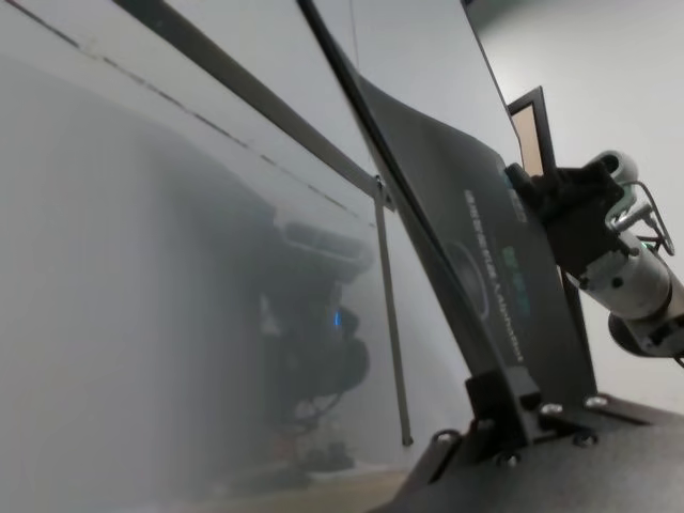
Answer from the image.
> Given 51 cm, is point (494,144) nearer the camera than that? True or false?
false
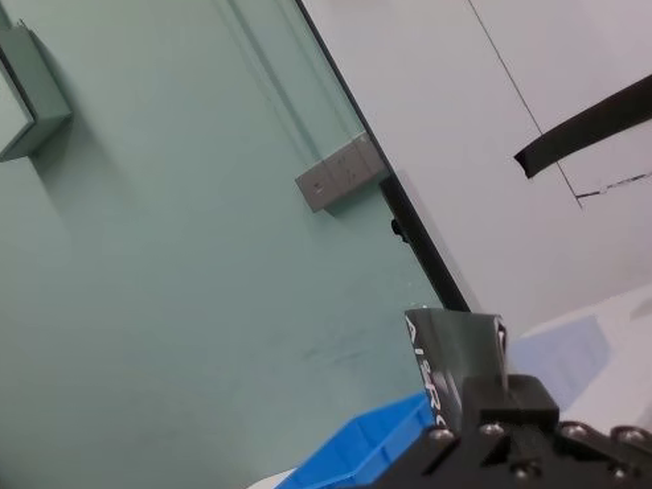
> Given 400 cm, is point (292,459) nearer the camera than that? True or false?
true
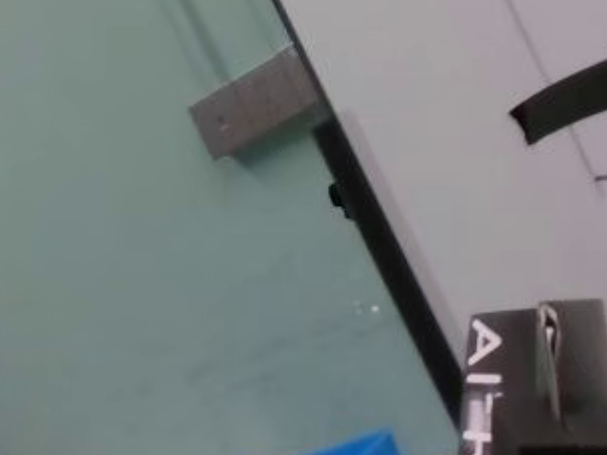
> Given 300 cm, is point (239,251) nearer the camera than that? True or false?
true
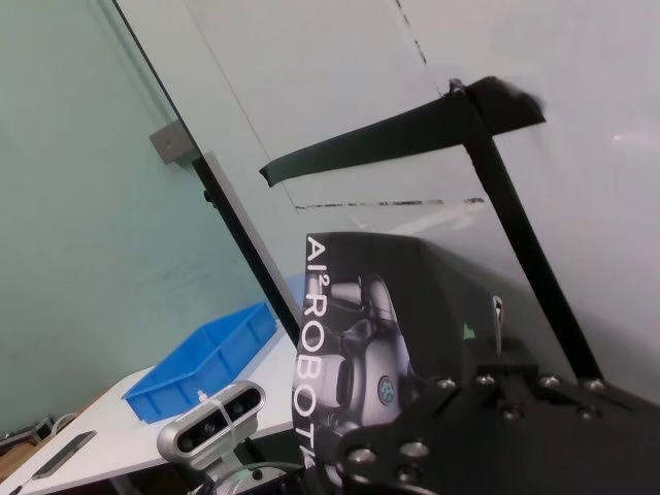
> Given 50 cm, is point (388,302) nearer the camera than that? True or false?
true
